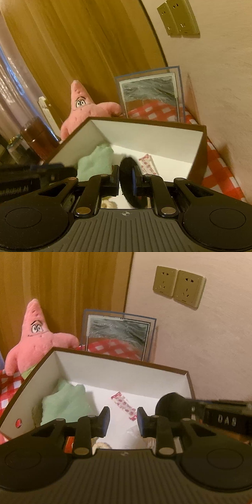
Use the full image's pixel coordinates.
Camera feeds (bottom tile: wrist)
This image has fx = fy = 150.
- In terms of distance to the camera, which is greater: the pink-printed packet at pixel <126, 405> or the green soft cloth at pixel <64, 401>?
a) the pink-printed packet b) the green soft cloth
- a
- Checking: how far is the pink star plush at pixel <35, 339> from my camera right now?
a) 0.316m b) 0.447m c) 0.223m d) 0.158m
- a
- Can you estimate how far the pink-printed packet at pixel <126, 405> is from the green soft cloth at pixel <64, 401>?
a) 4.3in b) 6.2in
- b
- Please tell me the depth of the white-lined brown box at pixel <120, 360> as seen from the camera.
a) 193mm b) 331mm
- b
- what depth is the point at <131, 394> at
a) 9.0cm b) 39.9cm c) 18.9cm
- b
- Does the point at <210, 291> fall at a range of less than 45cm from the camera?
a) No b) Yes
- b
